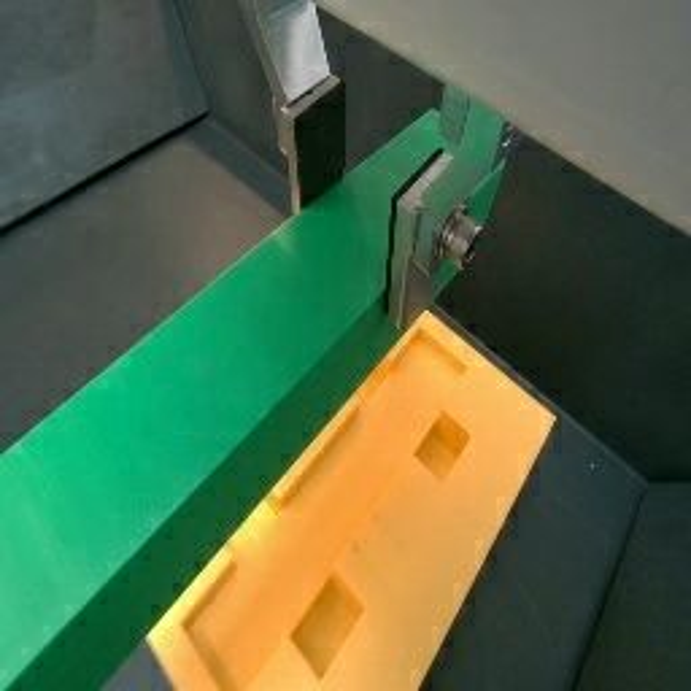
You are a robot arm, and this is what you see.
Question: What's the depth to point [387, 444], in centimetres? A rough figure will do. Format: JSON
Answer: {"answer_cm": 27}

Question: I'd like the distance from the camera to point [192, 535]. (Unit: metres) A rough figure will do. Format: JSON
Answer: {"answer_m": 0.10}

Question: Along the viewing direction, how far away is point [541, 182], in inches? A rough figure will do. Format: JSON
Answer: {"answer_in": 12}

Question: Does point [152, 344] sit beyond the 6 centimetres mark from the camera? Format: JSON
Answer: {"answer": true}

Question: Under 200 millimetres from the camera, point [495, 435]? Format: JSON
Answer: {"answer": false}

